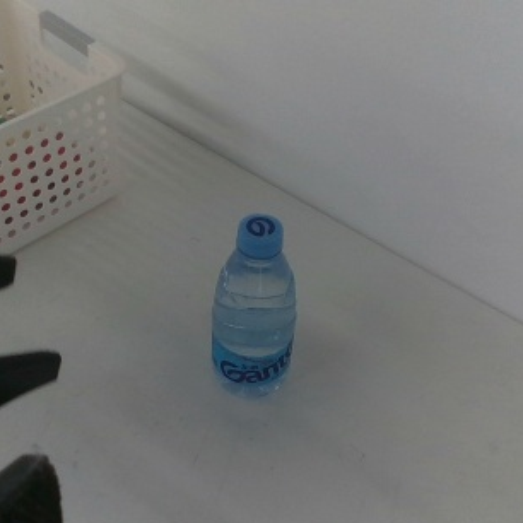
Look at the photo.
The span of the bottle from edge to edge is 0.062 meters.
